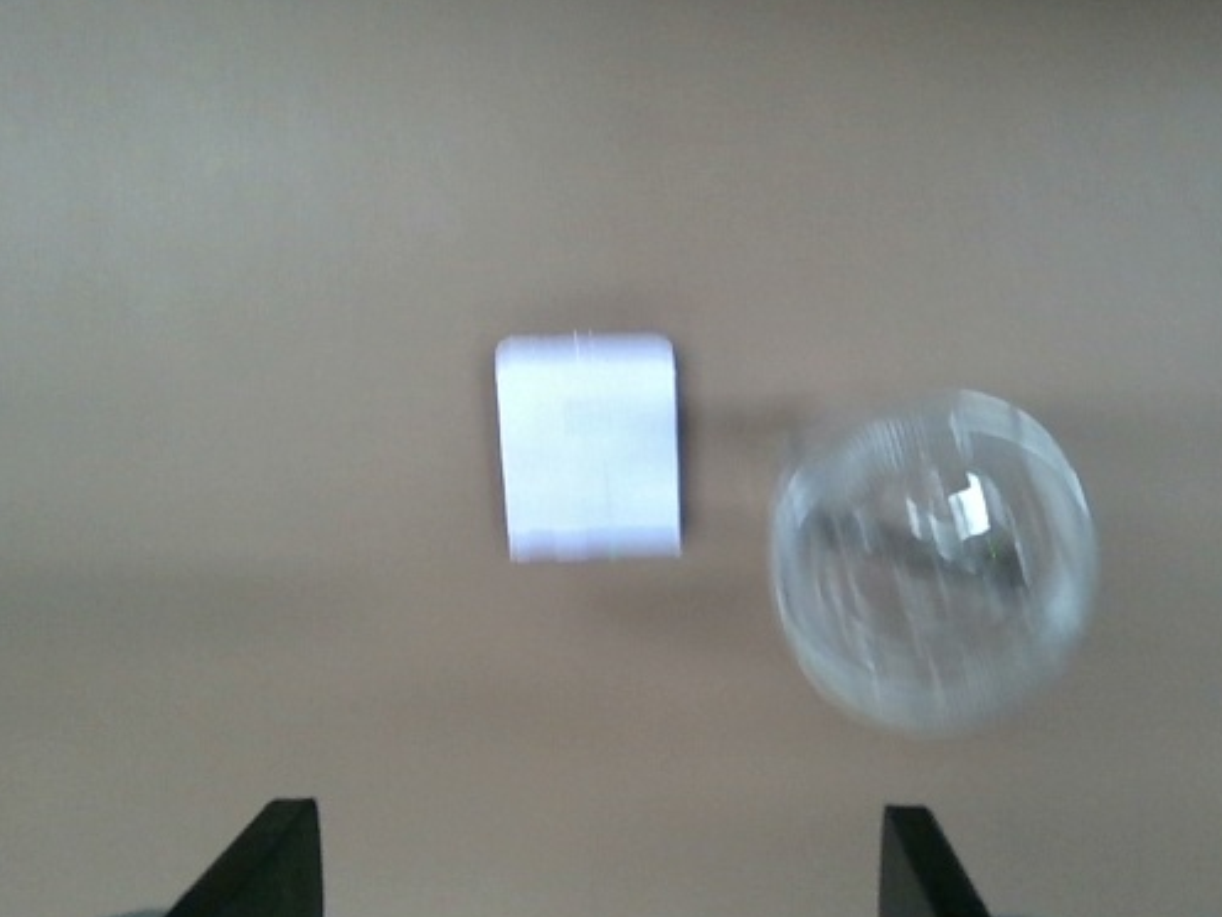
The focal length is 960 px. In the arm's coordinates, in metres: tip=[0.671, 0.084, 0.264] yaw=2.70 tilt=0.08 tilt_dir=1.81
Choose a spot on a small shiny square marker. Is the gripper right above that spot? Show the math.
Small shiny square marker: at (587, 403)
Where the gripper would land: (613, 514)
Gap right in the image ≈ -0.010 m
Gap up in the image ≈ 0.049 m
Image right, in the arm's axes = (cos(yaw), sin(yaw)) = (cos(2.70), sin(2.70)) = (-0.904, 0.427)
Image up, in the arm's axes = (-sin(yaw), cos(yaw)) = (-0.427, -0.904)
Move = gap right × image right + gap up × image up = -0.010 × (-0.904, 0.427) + 0.049 × (-0.427, -0.904) = (-0.012, -0.049) m
Goal = tip + move = (0.671, 0.084) + (-0.012, -0.049) = (0.659, 0.035) m
Distance to move = √((-0.012)² + (-0.049)²) = 0.050 m
Lined up (within 0.02 m)? 0.050 ≥ 0.02, so no
